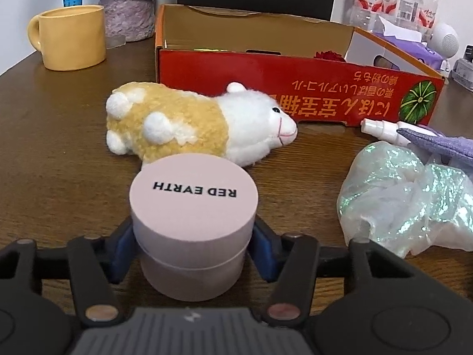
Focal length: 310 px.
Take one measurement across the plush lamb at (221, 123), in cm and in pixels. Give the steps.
True span ≈ 13.6 cm
Opposite edges: (107, 123), (296, 124)
Span in pixels = √((296 − 107)² + (124 − 123)²) = 189 px
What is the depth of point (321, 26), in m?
0.451
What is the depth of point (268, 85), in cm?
26.2
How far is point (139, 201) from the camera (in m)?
0.119
